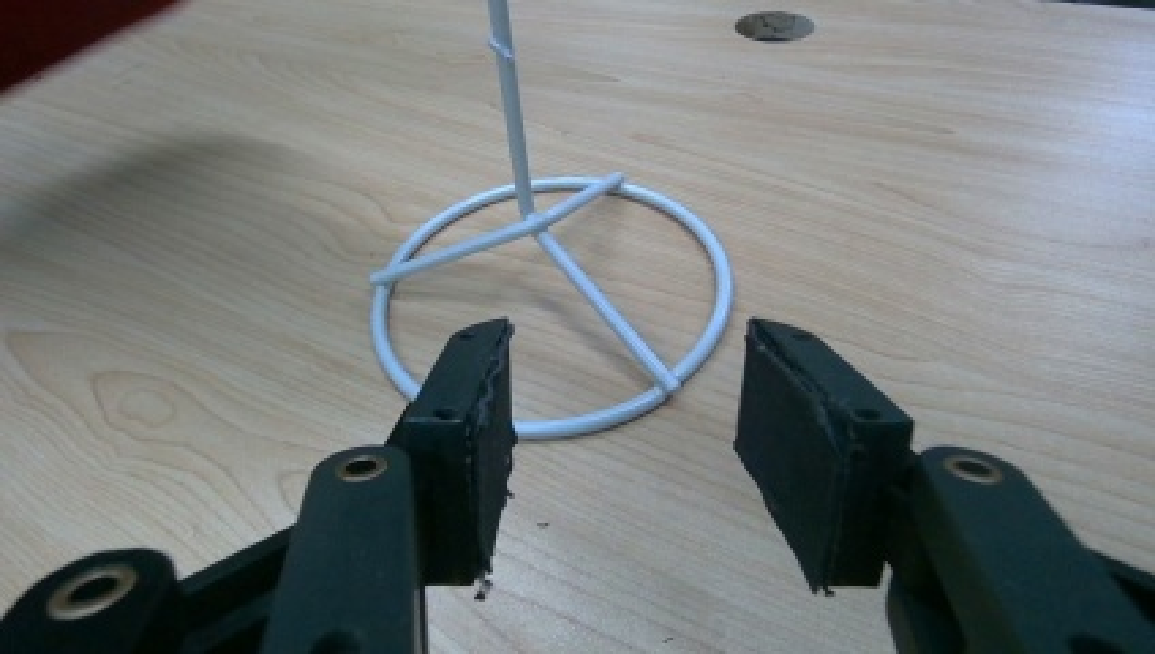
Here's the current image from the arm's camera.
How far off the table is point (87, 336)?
Its height is 0.0 cm.
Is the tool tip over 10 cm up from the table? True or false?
False.
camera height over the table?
It's 15.6 cm up.
